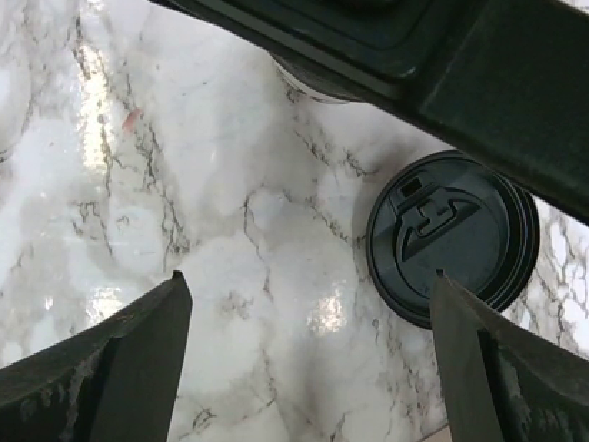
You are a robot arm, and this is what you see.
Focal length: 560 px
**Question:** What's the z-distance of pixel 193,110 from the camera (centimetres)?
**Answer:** 29 centimetres.

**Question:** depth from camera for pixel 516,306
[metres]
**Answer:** 0.30 metres.

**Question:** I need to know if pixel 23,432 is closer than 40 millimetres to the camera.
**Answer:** No.

